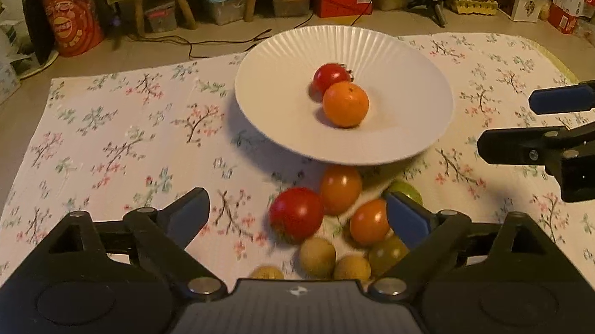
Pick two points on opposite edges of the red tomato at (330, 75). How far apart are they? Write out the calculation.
True size ≈ 3.9 cm
Edges: (311, 87), (345, 68)
Apparent size = √((345 − 311)² + (87 − 68)²) = 39 px
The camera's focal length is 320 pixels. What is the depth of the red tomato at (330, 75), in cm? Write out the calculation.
Distance from the camera = focal length × true size / apparent size = 320 × 3.9 / 39 = 32.0 cm
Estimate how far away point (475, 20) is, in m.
1.241
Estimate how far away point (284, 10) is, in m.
1.169
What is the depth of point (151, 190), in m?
0.246
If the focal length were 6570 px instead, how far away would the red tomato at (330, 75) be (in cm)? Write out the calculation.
Distance from the camera = focal length × true size / apparent size = 6570 × 3.9 / 39 = 657.0 cm
